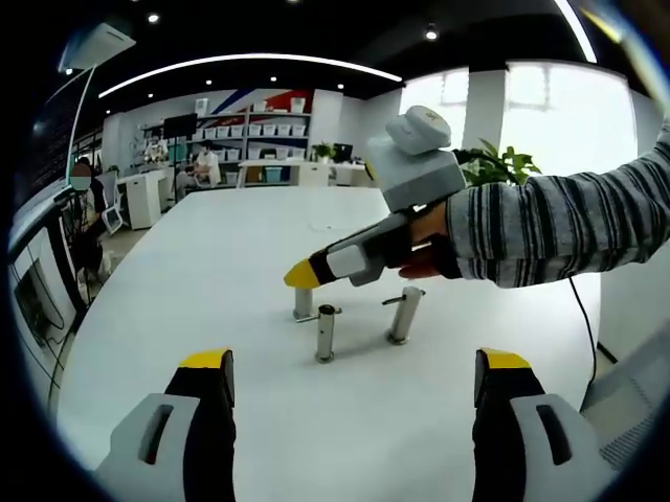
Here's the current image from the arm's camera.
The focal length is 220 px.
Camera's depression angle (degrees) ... 25
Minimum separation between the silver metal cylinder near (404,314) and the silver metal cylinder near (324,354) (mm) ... 64
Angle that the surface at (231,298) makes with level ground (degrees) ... 0
